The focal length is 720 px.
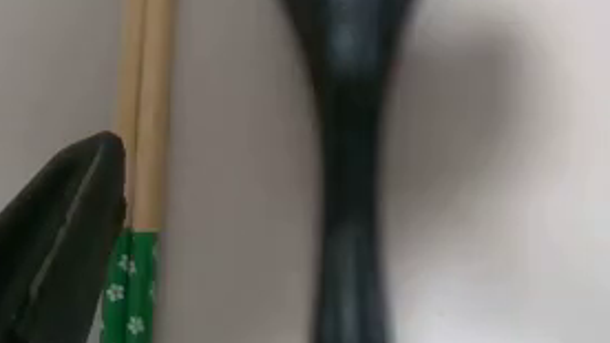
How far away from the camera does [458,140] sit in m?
0.200

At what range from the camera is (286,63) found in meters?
0.207

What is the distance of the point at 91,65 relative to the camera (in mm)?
207

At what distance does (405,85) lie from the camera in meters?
0.202

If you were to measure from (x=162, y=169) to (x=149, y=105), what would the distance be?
18 millimetres

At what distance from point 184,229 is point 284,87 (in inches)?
1.93

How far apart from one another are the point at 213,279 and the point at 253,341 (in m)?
0.021

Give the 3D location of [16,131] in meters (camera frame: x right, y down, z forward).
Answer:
(-0.080, -0.011, 0.206)

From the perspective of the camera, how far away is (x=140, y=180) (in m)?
0.199

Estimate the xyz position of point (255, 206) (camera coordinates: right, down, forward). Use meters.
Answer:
(-0.014, 0.010, 0.206)

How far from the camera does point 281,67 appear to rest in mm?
207

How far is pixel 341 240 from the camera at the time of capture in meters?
0.200

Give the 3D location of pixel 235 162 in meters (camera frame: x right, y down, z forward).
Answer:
(-0.019, -0.002, 0.207)

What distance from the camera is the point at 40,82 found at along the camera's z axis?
0.675 ft

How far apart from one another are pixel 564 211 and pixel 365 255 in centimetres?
5.6

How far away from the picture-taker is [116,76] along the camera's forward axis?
207 millimetres

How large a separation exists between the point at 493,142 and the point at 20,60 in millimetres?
133

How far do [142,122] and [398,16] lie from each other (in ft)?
0.249
